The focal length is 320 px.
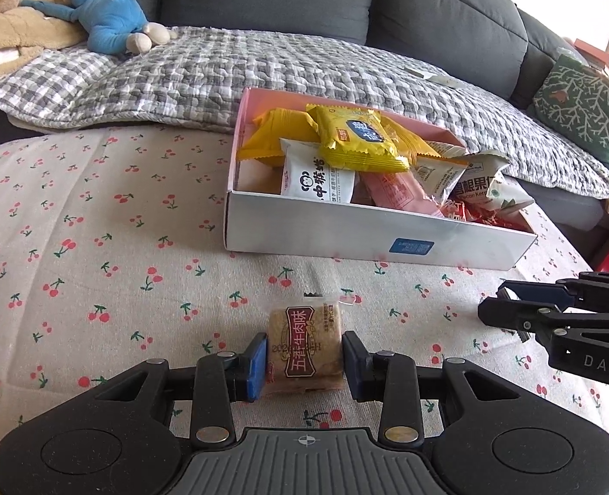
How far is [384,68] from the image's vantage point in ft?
1.446

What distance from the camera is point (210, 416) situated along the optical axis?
2.53 inches

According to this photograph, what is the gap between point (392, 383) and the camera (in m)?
0.081

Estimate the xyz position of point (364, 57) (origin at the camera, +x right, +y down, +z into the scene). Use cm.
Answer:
(11.3, -36.8, 54.0)

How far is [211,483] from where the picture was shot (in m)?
0.045

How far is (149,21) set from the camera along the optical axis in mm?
598

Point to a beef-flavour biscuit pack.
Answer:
[305,359]

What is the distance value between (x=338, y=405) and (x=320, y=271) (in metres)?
0.088

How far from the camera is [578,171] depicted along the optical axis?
50.4cm

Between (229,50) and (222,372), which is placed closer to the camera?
(222,372)

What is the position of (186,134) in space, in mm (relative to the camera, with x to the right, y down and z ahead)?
(-127, -123, 318)

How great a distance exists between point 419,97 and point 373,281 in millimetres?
317

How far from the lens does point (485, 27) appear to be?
730 millimetres

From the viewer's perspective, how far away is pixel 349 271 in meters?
0.211

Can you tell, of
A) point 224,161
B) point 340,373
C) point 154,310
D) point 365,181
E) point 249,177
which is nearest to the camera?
point 340,373

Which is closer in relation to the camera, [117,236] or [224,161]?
[117,236]

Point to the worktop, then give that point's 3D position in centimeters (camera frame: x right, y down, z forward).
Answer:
(91,232), at (-15.5, -1.3, 19.9)

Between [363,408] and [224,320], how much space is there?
89mm

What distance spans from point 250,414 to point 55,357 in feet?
0.371
